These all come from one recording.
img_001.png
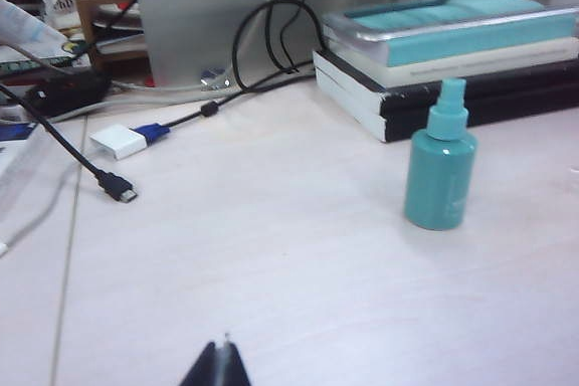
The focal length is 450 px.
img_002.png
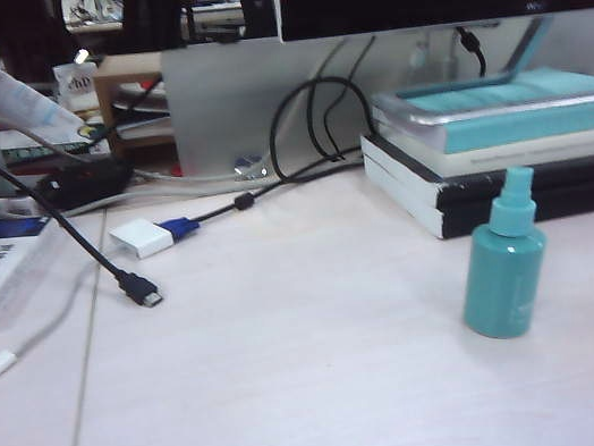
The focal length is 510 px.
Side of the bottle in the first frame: right.
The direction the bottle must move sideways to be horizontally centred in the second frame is left.
